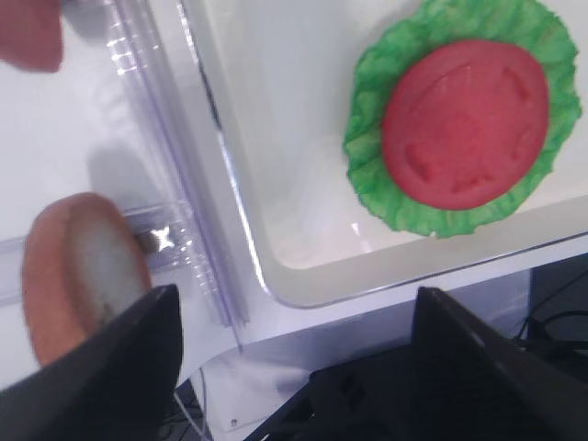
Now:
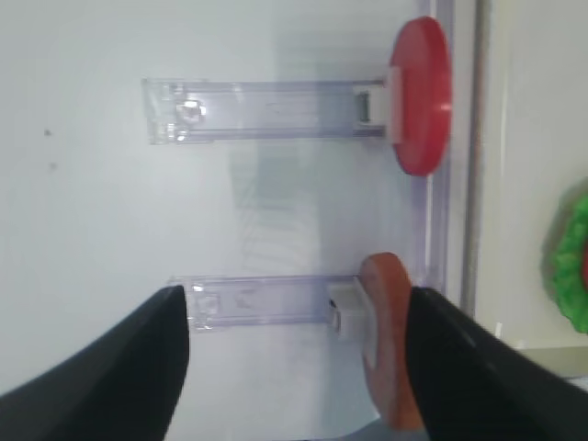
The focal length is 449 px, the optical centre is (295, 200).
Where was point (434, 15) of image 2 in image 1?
out of view
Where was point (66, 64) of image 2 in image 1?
out of view
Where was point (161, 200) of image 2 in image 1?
out of view
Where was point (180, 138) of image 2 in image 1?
out of view
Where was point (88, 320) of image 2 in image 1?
out of view
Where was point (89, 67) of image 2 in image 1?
out of view
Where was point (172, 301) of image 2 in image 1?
on the gripper
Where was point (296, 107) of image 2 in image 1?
out of view
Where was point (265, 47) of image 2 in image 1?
out of view
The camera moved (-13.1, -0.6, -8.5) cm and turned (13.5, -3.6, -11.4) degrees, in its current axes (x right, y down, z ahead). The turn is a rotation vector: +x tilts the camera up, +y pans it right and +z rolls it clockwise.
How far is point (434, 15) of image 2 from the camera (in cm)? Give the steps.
In image 1: out of view, so can't triangulate
Estimated depth ≈ 27.4 cm
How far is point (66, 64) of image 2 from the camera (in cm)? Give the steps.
In image 1: out of view, so can't triangulate
Estimated depth ≈ 26.9 cm
